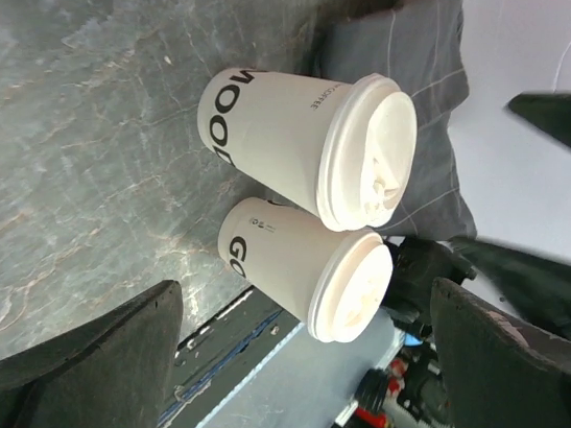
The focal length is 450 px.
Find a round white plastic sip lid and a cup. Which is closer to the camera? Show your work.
Round white plastic sip lid: at (372, 132), depth ≈ 23.4 cm
Cup: at (319, 268), depth ≈ 30.2 cm
Depths: 23.4 < 30.2
Closer: round white plastic sip lid
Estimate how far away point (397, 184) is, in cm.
27.5
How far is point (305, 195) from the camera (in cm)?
25.0
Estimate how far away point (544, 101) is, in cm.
23.5
